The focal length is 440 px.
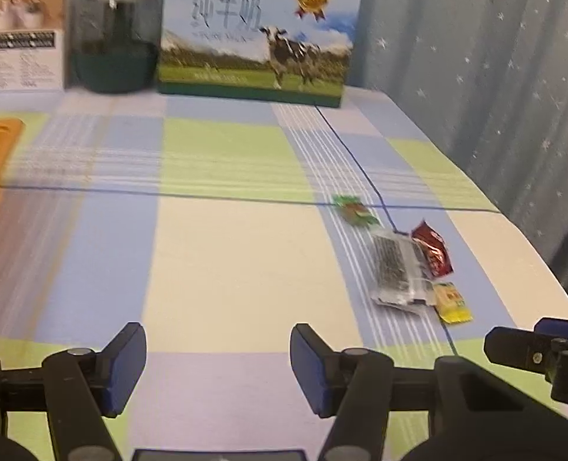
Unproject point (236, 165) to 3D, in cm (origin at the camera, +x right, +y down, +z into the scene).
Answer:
(-4.9, -6.6, 44.6)

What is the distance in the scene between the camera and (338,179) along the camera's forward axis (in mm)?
460

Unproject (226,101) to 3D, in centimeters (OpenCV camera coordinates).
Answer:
(-7.7, -18.1, 59.3)

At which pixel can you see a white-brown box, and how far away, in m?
(24,29), 0.477 m

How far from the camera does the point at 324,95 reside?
62.7cm

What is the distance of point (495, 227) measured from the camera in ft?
1.46

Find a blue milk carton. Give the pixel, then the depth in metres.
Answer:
(261, 30), 0.556 metres

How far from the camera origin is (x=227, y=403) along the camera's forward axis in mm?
230

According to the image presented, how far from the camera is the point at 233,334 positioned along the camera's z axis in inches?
10.71

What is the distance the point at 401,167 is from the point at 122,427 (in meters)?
0.43

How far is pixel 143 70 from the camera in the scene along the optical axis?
1.829 ft

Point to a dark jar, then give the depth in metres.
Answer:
(114, 33), 0.518 metres

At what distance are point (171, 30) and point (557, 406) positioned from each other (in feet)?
1.95

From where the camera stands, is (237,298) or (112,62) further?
(112,62)

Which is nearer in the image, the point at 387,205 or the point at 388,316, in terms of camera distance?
the point at 388,316

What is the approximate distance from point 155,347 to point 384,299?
16.0 cm

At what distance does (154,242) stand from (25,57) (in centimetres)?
39.9

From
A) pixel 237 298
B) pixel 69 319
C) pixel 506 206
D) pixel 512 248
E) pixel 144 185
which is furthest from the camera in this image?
pixel 506 206

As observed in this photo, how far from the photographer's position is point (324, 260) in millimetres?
350

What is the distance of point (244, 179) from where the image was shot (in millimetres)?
426
